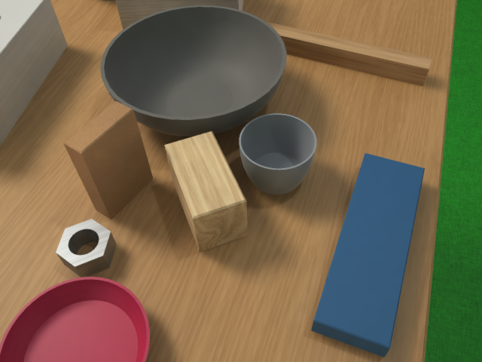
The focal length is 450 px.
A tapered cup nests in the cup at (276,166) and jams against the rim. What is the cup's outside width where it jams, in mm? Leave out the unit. 53
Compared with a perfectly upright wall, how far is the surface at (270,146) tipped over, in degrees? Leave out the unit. 19
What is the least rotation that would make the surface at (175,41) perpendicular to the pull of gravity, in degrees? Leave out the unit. 56
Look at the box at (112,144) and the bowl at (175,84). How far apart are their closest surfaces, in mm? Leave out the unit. 15
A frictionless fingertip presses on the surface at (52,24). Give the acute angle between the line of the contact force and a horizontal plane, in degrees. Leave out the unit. 0
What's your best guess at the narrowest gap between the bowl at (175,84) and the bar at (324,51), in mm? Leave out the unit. 28
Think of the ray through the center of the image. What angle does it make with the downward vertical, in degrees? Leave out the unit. 39
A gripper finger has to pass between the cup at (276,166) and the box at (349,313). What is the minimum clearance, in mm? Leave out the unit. 34
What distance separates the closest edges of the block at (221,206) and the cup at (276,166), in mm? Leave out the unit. 13
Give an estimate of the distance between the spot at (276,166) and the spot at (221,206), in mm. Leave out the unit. 85
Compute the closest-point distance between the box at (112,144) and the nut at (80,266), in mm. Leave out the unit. 12
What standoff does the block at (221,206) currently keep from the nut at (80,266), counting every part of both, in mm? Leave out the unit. 52
